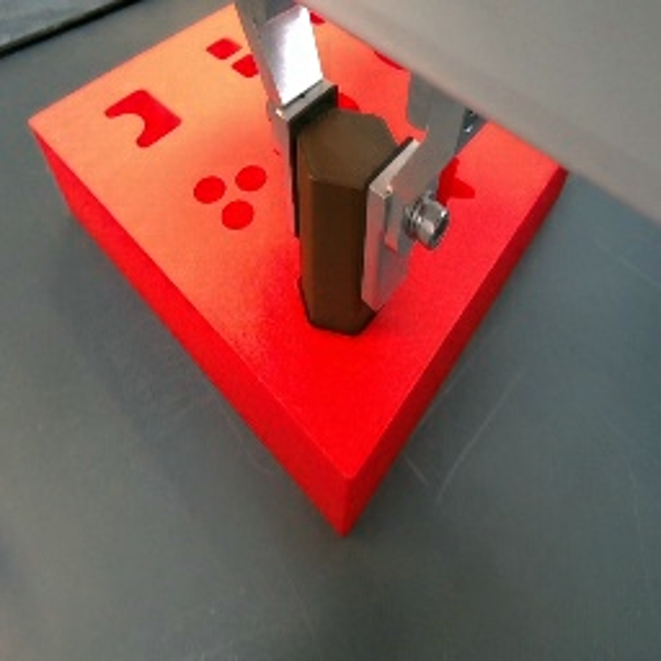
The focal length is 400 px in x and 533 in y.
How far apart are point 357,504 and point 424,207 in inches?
3.51

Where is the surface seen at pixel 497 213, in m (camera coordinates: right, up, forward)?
(0.081, 0.041, 0.186)

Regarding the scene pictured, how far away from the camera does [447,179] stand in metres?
0.198

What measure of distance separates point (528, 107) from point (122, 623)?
0.179m

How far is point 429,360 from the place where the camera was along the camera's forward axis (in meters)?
0.148

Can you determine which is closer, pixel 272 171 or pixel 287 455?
pixel 287 455

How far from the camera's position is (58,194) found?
26.3 cm

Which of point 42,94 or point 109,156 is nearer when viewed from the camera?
point 109,156

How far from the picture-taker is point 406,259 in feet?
0.450

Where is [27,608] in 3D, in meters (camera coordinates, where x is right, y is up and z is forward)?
(-0.114, -0.081, 0.155)

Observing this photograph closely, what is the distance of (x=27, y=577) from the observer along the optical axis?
15.9cm

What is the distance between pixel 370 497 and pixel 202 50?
222 millimetres

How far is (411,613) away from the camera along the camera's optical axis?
0.155 metres

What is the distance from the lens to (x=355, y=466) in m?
0.130

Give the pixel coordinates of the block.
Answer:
(143, 207)

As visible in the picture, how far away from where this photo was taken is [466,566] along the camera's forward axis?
0.163 metres

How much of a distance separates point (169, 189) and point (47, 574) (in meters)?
0.133

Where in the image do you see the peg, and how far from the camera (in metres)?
(331, 238), 0.128 metres

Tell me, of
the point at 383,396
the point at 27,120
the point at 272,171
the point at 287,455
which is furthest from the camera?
the point at 27,120
